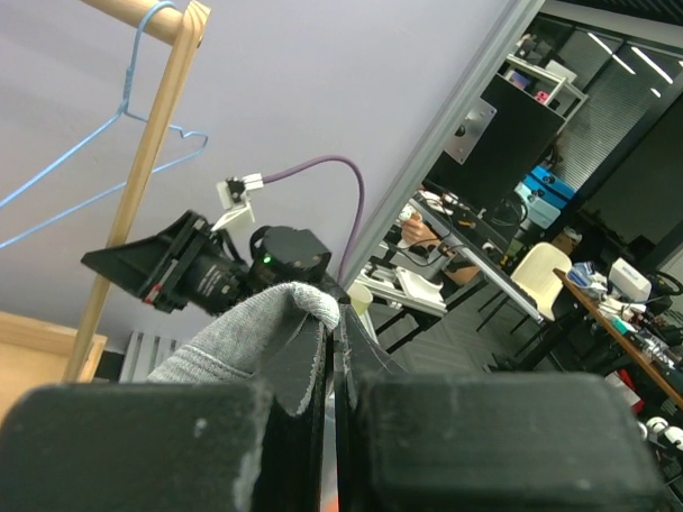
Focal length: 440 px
1. How far off is the surface at (331,332) from whoever took this picture?
Options: 5.9 centimetres | 11.5 centimetres
11.5 centimetres
2. Report the depth value at the surface at (312,7).
Options: 29.6 centimetres | 15.9 centimetres | 55.0 centimetres | 8.5 centimetres
55.0 centimetres
3. How far back from the lens is the surface at (595,229)?
Options: 186.1 centimetres | 281.1 centimetres | 424.6 centimetres | 123.2 centimetres
424.6 centimetres
4. So how much further back is the surface at (212,318) than the surface at (376,55), then?
Options: 34.3 centimetres | 22.5 centimetres
22.5 centimetres
5. Does the gap between the lens and the surface at (630,118) exceed 200 centimetres?
Options: Yes | No
Yes
6. Find the depth of the surface at (626,48).
Options: 778.3 centimetres | 247.3 centimetres | 438.7 centimetres
438.7 centimetres
7. How much is the distance from the surface at (595,229) to the surface at (212,318)?
Options: 438.5 centimetres | 759.5 centimetres
438.5 centimetres
